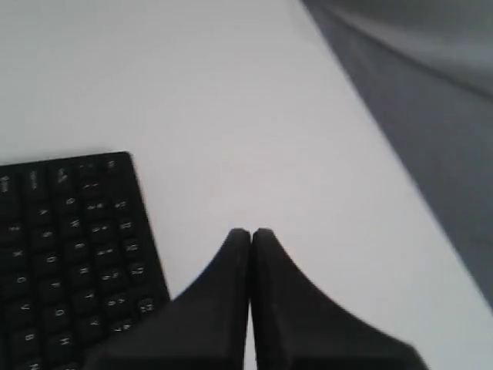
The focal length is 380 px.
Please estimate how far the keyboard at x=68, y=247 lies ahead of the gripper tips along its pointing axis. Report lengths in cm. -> The axial distance from the jaws to the keyboard at x=68, y=247 is 14.5 centimetres.
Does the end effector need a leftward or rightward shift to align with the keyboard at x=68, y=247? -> Measured against the claw, the keyboard at x=68, y=247 lies left.
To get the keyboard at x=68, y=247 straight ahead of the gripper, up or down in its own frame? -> For pointing at the keyboard at x=68, y=247, the required vertical shift in the end effector's frame is down.
